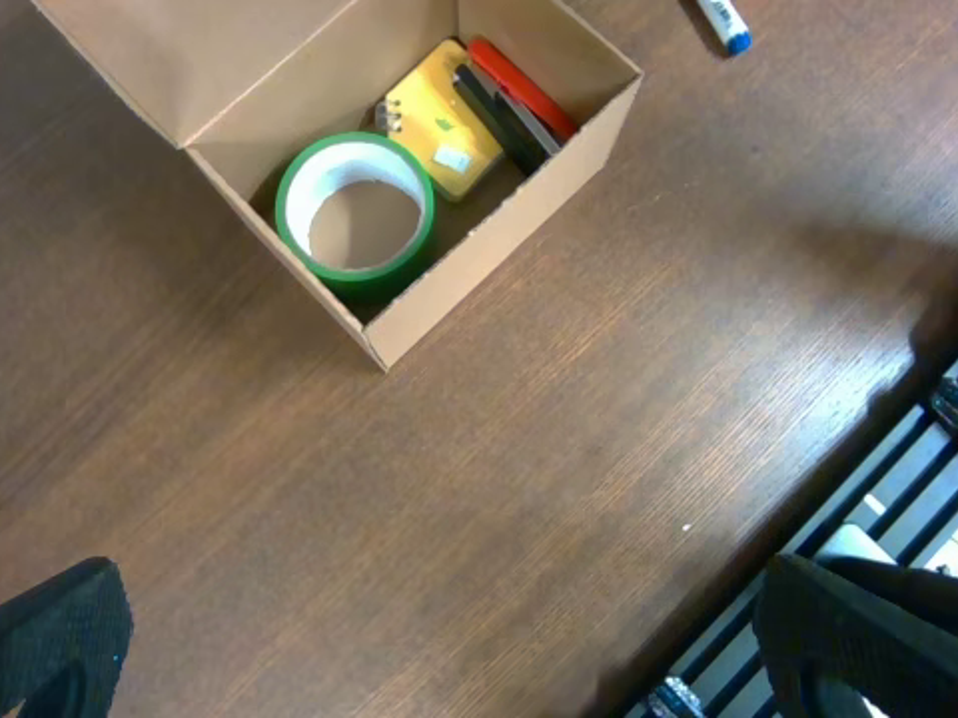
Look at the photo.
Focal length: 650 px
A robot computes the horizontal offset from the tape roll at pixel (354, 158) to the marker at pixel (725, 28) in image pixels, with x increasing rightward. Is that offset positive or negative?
positive

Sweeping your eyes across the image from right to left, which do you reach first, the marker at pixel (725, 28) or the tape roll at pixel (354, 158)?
the marker

